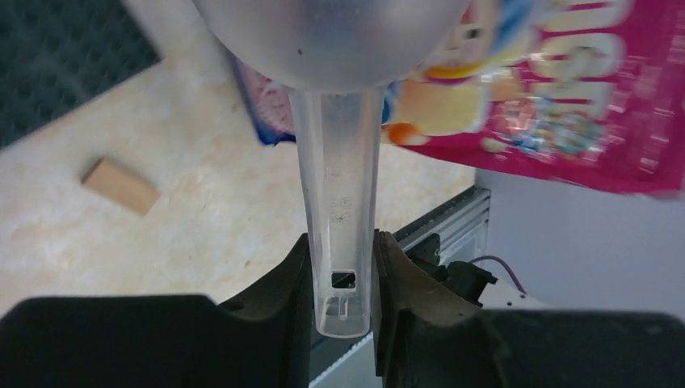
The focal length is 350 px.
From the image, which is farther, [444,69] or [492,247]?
[492,247]

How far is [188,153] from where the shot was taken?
12.36 inches

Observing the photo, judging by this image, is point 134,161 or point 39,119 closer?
point 39,119

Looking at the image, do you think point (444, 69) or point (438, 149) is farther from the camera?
point (438, 149)

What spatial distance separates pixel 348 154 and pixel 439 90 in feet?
0.387

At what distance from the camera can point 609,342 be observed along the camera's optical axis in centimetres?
3.2

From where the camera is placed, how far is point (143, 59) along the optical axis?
10.43 inches

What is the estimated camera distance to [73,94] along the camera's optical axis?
0.783 feet

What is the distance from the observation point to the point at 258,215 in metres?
0.380

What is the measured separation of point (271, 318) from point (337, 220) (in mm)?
57

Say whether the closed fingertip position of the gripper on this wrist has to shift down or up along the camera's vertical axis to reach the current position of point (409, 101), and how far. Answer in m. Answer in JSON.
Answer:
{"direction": "up", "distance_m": 0.074}

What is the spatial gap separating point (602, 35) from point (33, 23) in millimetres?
324

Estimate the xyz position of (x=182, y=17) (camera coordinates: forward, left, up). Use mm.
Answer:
(285, 137, 145)

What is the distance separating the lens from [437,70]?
0.628 ft

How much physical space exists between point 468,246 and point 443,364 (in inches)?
30.34

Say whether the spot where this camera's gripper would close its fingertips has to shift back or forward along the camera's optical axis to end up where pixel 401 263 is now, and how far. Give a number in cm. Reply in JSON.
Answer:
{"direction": "back", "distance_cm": 3.8}

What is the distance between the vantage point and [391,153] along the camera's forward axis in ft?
1.691

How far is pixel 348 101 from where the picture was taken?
0.086m

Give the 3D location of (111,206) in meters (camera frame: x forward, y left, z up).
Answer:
(0.281, 0.192, -0.010)

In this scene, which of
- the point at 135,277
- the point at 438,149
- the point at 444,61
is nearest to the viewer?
the point at 444,61

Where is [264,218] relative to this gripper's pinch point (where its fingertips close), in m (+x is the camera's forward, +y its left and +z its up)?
(0.238, 0.093, -0.008)

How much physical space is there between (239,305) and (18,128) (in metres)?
0.255

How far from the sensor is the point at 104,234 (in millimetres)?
282

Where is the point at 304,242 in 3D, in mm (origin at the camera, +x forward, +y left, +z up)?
(131, 17, -18)

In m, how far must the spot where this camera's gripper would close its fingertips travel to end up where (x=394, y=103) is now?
0.100

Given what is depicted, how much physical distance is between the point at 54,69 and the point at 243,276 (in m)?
0.247

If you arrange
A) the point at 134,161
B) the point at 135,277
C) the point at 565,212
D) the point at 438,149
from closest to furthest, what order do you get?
the point at 438,149, the point at 134,161, the point at 135,277, the point at 565,212
